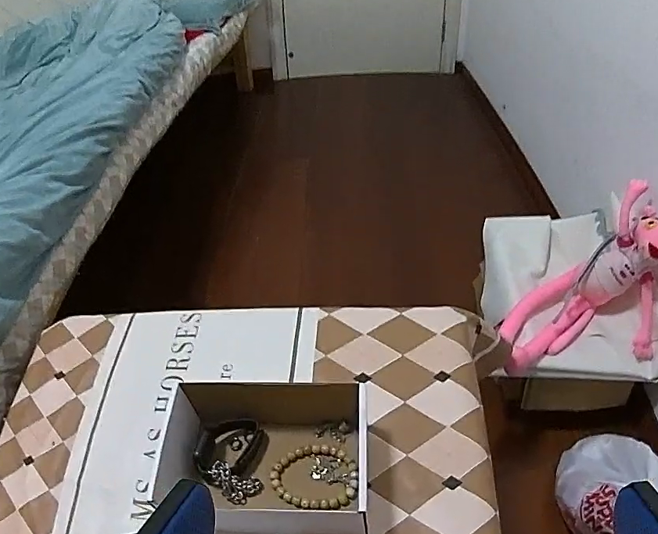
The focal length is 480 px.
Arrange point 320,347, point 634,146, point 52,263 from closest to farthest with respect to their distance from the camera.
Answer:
point 320,347, point 52,263, point 634,146

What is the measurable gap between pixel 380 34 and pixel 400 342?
2.185 meters

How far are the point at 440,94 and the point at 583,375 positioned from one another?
177.4cm

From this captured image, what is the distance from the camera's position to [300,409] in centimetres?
44.4

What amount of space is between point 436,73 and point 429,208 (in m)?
1.302

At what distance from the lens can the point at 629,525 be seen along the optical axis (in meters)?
0.081

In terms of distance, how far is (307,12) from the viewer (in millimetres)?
2200

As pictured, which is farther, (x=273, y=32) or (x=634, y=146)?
(x=273, y=32)

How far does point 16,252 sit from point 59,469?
35.1 centimetres

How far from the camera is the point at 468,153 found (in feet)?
5.732

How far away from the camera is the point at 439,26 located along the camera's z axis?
2.236 metres

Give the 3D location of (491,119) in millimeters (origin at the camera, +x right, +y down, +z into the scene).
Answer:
(659, -647, 1901)

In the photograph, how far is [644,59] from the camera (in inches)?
30.00

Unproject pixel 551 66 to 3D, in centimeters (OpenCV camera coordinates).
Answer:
(62.4, -62.6, 124.6)

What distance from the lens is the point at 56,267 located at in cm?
73.7

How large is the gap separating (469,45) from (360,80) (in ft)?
1.896

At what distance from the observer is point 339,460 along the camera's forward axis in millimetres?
430

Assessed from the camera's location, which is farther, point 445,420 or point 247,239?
point 247,239

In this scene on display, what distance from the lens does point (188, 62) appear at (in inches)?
55.91

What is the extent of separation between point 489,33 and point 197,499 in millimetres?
2120

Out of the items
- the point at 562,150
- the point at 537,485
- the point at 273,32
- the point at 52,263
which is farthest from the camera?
the point at 273,32

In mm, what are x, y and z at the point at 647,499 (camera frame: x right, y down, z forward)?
(68, 49, 78)

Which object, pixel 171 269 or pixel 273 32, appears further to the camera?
pixel 273 32
